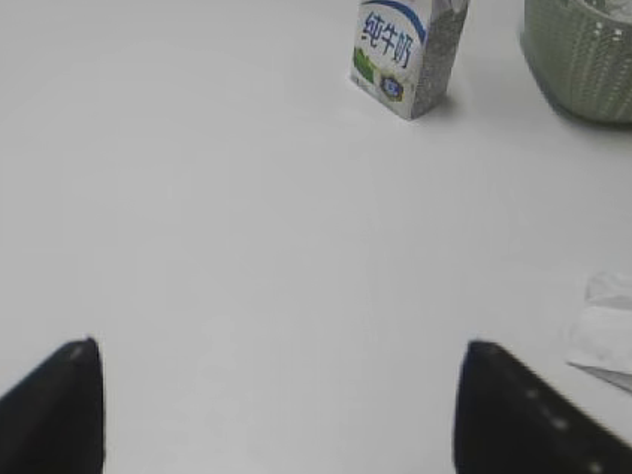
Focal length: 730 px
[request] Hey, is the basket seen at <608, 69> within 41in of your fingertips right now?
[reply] Yes
